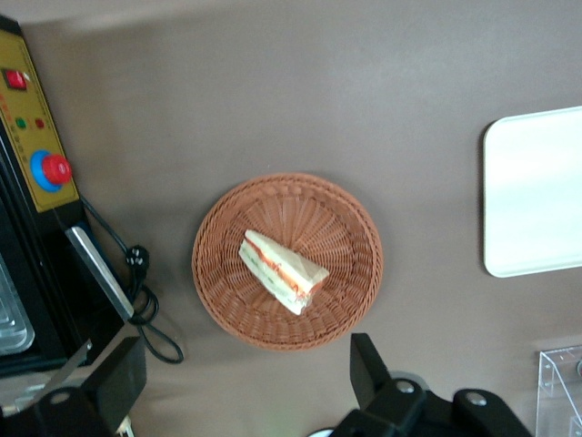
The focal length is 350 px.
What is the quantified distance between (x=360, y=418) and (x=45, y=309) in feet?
1.68

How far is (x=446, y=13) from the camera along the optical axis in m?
0.50

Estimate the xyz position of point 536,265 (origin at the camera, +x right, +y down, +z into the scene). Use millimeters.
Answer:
(417, 72, 600)

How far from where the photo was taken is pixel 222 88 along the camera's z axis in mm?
526

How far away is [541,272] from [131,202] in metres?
0.71

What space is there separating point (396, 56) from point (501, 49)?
0.511ft

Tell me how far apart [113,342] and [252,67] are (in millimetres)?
533

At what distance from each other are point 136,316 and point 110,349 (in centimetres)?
9.6

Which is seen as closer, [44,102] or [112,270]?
[44,102]

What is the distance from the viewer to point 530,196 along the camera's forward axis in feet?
1.87

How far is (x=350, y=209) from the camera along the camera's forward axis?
519 millimetres

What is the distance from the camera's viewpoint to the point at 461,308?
0.63 meters

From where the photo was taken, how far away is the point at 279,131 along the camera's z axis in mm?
543

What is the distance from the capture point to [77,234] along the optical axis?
47.1 centimetres

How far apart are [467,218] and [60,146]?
0.66 metres

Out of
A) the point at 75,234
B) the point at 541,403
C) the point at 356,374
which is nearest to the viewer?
the point at 356,374

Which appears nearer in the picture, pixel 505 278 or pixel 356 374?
pixel 356 374

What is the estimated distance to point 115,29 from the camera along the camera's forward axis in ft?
1.65

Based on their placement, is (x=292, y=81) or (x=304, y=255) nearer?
(x=292, y=81)

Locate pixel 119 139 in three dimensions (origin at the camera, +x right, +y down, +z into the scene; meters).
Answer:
(-0.269, -0.129, 0.543)

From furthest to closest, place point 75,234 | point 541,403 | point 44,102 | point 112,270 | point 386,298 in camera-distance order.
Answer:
point 541,403
point 386,298
point 112,270
point 44,102
point 75,234

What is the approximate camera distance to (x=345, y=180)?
0.56 meters

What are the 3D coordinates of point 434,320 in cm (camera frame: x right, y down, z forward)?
(25.3, 17.4, 63.3)
